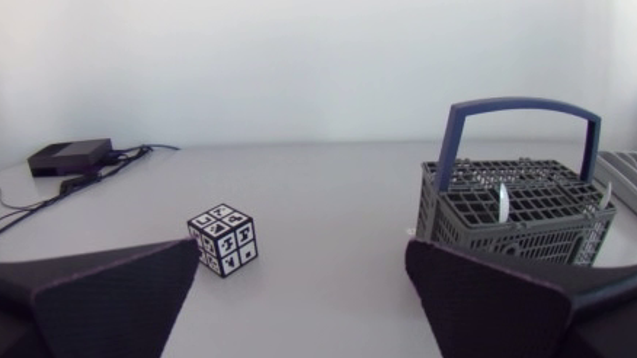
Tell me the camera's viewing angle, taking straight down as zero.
Approximately 64°

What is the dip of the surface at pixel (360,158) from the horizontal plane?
Approximately 0°

